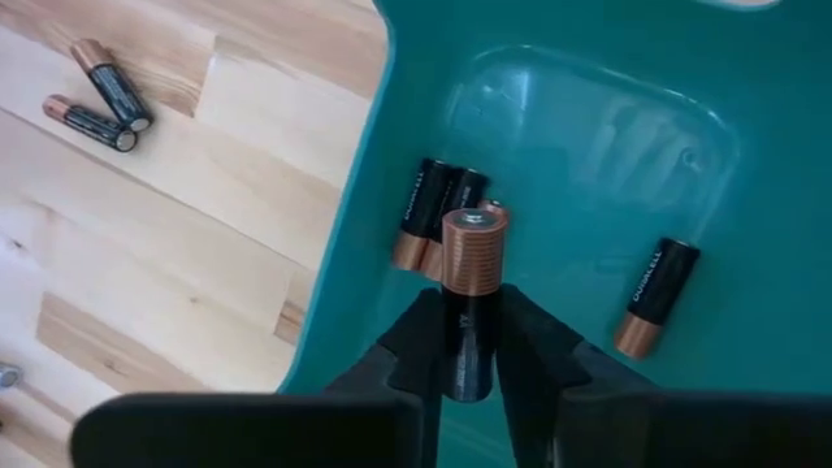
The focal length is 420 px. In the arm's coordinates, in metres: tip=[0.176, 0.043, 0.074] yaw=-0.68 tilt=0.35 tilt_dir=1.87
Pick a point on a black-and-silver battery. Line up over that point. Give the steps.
Black-and-silver battery: at (674, 258)
Going straight down, the gripper lands at: (461, 309)
Gap right in the image: about 0.066 m
Gap up in the image: about 0.002 m
Image right, in the arm's axes = (cos(yaw), sin(yaw)) = (cos(-0.68), sin(-0.68)) = (0.778, -0.629)
Image up, in the arm's axes = (-sin(yaw), cos(yaw)) = (0.629, 0.778)
Move = gap right * image right + gap up * image up = 0.066 * (0.778, -0.629) + 0.002 * (0.629, 0.778) = (0.053, -0.040) m
Goal = tip + move = (0.176, 0.043) + (0.053, -0.040) = (0.229, 0.003) m
Distance to move = sqrt(0.053^2 + (-0.040)^2) = 0.066 m
Lined up to begin with (within 0.02 m)? 0.066 >= 0.02, so no
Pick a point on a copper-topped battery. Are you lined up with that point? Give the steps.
Copper-topped battery: at (472, 225)
Going straight down, the gripper lands at: (461, 309)
Gap right in the image: about 0.005 m
Gap up in the image: about 0.023 m
Image right, in the arm's axes = (cos(yaw), sin(yaw)) = (cos(-0.68), sin(-0.68)) = (0.778, -0.629)
Image up, in the arm's axes = (-sin(yaw), cos(yaw)) = (0.629, 0.778)
Move = gap right * image right + gap up * image up = 0.005 * (0.778, -0.629) + 0.023 * (0.629, 0.778) = (0.018, 0.015) m
Goal = tip + move = (0.176, 0.043) + (0.018, 0.015) = (0.194, 0.058) m
Distance to move = sqrt(0.018^2 + 0.015^2) = 0.023 m
Lined up (within 0.02 m)? 0.023 >= 0.02, so no
